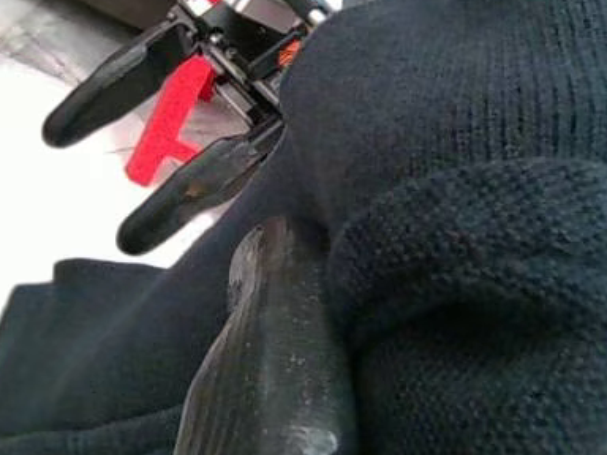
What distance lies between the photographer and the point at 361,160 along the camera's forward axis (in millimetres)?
67

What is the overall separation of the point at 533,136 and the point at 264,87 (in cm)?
21.6

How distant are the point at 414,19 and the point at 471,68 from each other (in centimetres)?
1.3

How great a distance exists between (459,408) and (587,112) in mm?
30

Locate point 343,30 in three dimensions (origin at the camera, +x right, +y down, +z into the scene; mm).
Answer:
(5, -25, 81)

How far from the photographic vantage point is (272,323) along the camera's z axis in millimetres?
64

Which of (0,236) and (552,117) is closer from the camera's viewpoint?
(552,117)

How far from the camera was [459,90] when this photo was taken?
63 mm

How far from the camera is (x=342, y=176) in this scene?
0.07 metres

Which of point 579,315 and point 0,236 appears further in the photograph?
point 0,236

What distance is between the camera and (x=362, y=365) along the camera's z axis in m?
0.06

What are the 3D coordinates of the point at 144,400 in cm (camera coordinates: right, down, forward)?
(-2.9, 3.2, 11.9)

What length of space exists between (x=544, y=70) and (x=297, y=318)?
0.112ft

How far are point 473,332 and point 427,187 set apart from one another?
0.045ft

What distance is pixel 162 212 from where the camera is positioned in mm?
272

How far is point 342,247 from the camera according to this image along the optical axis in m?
0.07

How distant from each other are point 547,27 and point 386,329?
1.31 inches

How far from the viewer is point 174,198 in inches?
10.68

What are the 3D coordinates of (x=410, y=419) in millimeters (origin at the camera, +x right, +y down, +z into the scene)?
(10, 17, 58)

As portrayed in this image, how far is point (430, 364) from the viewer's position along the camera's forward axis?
5.8cm

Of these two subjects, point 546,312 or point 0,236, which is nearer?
point 546,312
